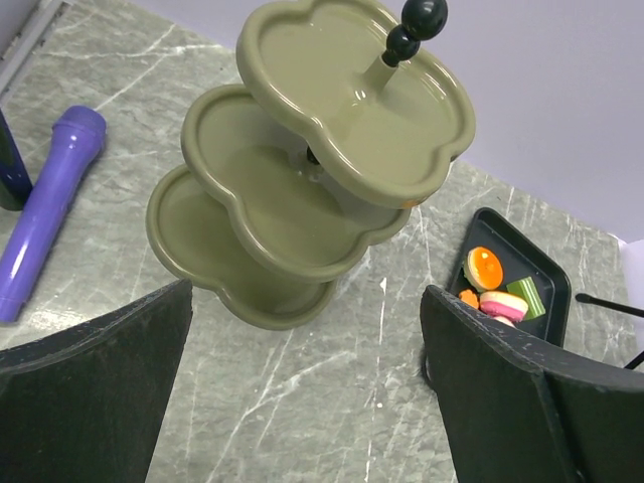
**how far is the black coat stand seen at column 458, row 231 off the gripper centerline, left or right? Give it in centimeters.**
no black coat stand in this image

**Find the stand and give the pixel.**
column 272, row 191

